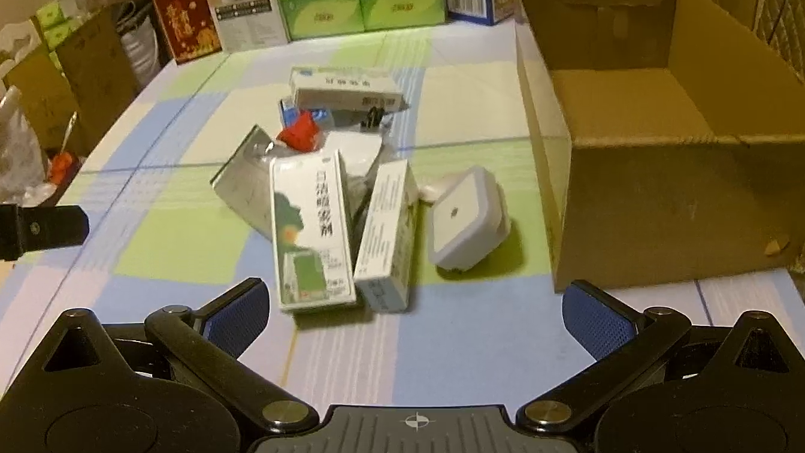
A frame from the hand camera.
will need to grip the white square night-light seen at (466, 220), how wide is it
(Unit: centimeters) 7.4 cm.
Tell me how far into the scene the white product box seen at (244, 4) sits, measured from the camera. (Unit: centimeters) 65.8 cm.
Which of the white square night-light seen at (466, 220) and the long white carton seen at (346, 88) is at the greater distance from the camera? The long white carton.
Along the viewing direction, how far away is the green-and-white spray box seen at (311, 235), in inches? 12.6 in.
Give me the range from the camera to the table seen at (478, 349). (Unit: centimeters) 28.2 cm.
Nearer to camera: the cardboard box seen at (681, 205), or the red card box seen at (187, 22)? The cardboard box.
